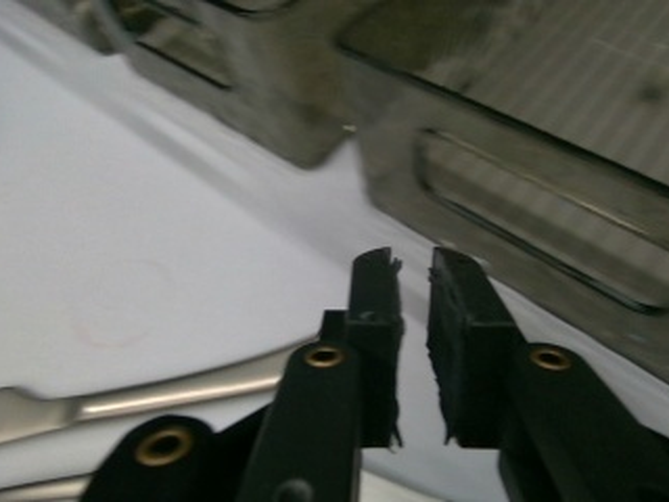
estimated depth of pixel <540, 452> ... 5.3 cm
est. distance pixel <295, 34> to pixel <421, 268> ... 9.6 cm
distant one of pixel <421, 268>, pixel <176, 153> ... pixel <176, 153>
